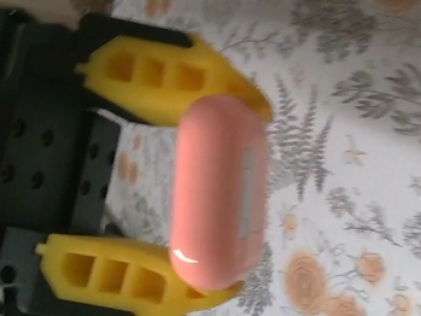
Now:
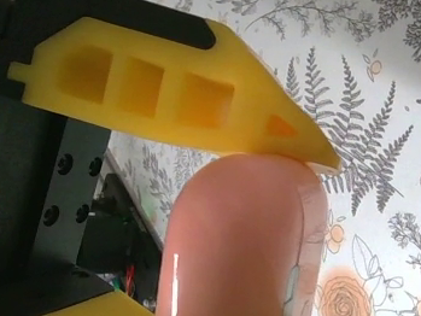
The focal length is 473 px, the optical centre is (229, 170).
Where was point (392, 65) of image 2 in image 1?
[311, 71]
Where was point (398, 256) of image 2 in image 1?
[337, 226]
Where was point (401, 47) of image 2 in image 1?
[315, 55]
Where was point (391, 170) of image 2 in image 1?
[322, 156]
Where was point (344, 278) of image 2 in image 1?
[301, 258]
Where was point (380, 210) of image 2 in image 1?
[319, 191]
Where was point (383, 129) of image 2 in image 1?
[311, 124]
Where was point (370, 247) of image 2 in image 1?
[317, 225]
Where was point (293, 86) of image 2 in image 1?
hidden
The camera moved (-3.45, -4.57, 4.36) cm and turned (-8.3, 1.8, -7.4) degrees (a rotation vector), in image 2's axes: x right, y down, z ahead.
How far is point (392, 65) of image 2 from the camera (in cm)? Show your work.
Same point in image 1: (311, 71)
Lens distortion: small
Without the rotation = (311, 71) rotated by (8.3, -1.8, 7.4) degrees = (316, 9)
Disparity in x = 316 - 392 = -76 px
Pixels from centre = 316 - 229 = 87 px
Depth = (focal length × move right - pixels from centre × move ahead) / disparity = (473 × (-3.45) - 87 × 4.36) / (-76) = (-1631.85 - 379.32) / (-76) = -2011.17 / (-76) = 26.5 cm
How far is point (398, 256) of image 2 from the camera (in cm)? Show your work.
Same point in image 1: (337, 226)
Lens distortion: small
Without the rotation = (337, 226) rotated by (8.3, -1.8, 7.4) degrees = (317, 170)
Disparity in y = 170 - 256 = -86 px
Pixels from centre = 170 - 170 = 0 px
Depth = (focal length × move down - pixels from centre × move ahead) / disparity = (473 × (-4.57) - 0 × 4.36) / (-86) = (-2161.61 - 0) / (-86) = -2161.61 / (-86) = 25.1 cm
